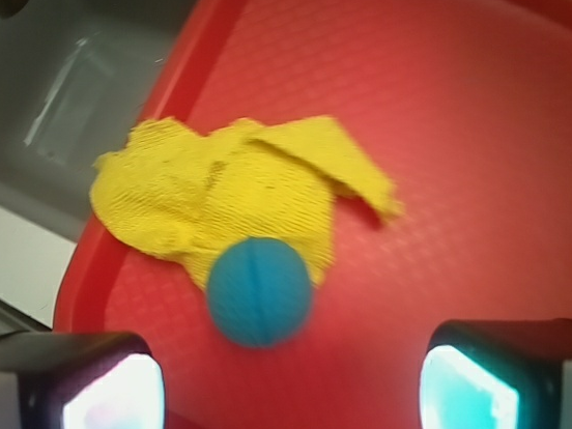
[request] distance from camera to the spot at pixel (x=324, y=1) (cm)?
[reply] 18.8 centimeters.
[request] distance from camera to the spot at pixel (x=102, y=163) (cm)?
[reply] 16.1 centimeters.
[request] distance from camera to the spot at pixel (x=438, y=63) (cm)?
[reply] 17.8 centimeters.
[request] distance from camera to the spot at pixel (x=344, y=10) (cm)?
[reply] 18.6 centimeters.
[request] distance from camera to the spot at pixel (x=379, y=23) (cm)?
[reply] 18.4 centimeters.
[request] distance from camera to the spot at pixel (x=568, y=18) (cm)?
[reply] 17.6 centimeters.
